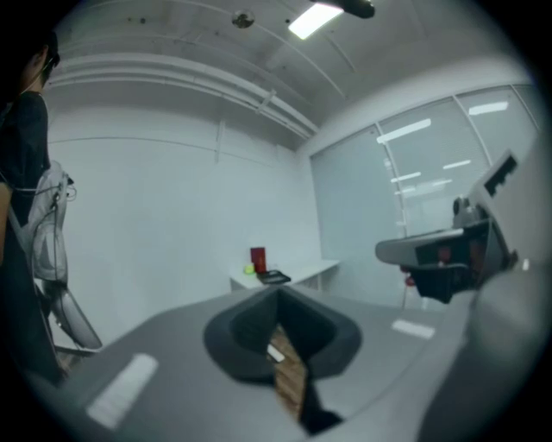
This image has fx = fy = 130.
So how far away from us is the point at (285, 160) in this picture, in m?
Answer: Around 2.00 meters
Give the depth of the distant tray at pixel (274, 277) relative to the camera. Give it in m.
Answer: Around 1.04 meters
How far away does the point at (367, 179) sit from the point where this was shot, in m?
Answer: Around 1.31 meters
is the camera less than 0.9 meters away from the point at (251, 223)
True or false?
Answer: False
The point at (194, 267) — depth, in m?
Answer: Around 1.04 meters
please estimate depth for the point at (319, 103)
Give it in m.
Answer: Around 1.78 meters
